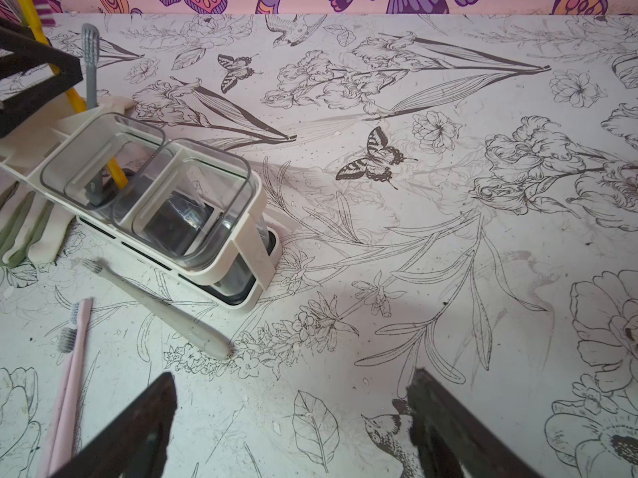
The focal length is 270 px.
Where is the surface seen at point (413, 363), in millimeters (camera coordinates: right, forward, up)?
(74, 224, -92)

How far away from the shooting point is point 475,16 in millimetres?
437

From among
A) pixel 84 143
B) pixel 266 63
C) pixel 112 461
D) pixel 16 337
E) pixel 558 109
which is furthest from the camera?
pixel 266 63

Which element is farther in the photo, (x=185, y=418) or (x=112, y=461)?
(x=185, y=418)

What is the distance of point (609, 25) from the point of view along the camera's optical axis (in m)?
0.41

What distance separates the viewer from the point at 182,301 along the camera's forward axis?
0.25m

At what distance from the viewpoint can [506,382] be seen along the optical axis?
8.63 inches

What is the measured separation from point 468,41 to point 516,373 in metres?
0.41

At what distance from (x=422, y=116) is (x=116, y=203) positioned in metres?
0.34

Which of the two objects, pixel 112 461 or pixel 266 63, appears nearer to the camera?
pixel 112 461

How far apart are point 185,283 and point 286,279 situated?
3.65 inches

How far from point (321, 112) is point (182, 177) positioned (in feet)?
0.72

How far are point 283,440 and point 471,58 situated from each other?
48.2 cm

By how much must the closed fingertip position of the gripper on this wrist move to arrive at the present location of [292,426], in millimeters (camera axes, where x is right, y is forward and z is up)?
(-11, 110, -83)

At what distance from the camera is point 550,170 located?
30.5cm

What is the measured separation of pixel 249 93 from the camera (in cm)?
37.8

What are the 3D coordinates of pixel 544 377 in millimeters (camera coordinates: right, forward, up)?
(167, 221, -96)

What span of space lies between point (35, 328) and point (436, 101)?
1.656 ft

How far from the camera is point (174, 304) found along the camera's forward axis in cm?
24.6

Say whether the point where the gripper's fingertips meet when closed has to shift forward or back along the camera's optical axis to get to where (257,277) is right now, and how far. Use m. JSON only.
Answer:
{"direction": "forward", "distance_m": 0.128}

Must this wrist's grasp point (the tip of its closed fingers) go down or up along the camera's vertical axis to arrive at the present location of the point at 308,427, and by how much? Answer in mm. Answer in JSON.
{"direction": "down", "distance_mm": 83}

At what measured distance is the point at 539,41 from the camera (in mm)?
402

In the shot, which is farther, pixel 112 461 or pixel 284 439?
pixel 284 439

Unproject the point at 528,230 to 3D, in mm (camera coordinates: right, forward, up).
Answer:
(195, 275, 8)

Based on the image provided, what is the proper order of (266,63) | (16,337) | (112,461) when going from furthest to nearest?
(266,63) → (16,337) → (112,461)

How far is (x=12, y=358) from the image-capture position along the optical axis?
22.5cm

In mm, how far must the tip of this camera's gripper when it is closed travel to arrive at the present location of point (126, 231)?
141
